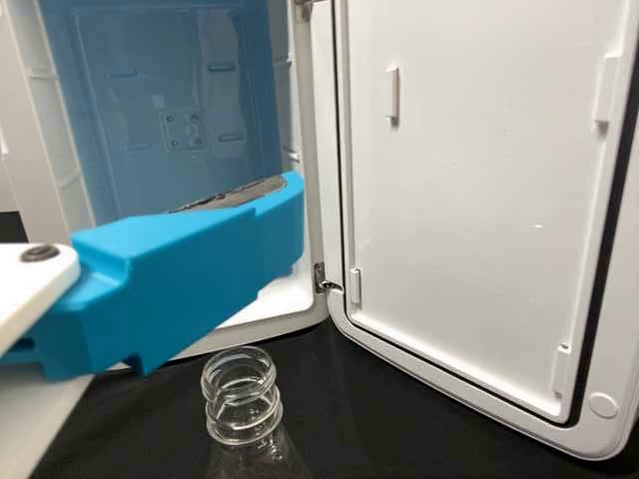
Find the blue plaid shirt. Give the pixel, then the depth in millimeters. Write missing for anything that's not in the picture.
missing
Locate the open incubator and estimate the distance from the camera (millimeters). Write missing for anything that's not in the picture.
(171, 120), 550 mm
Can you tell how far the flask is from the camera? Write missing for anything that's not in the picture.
210 mm
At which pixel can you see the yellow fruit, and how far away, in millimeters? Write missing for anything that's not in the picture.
missing
